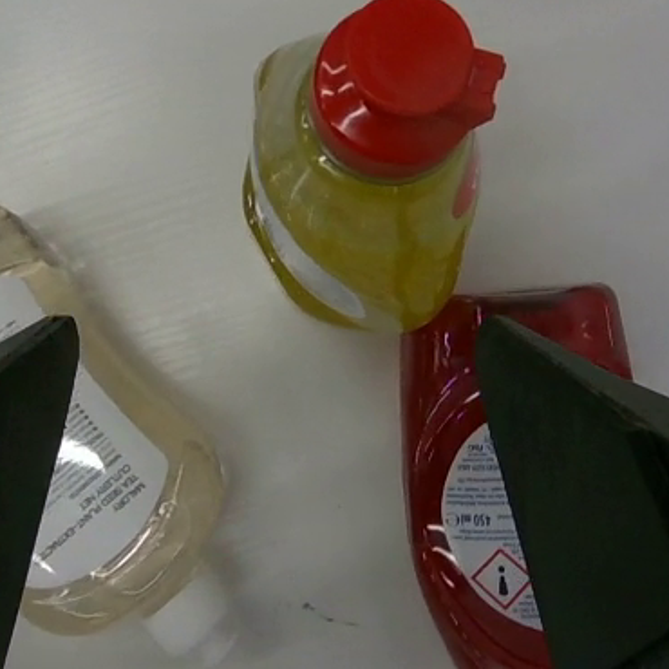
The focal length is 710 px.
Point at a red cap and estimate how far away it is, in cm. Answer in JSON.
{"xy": [404, 82], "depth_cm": 11.0}
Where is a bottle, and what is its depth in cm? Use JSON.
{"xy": [364, 163], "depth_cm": 12.7}
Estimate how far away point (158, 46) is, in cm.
32.3
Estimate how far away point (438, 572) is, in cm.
25.9
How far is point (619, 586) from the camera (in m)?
0.087
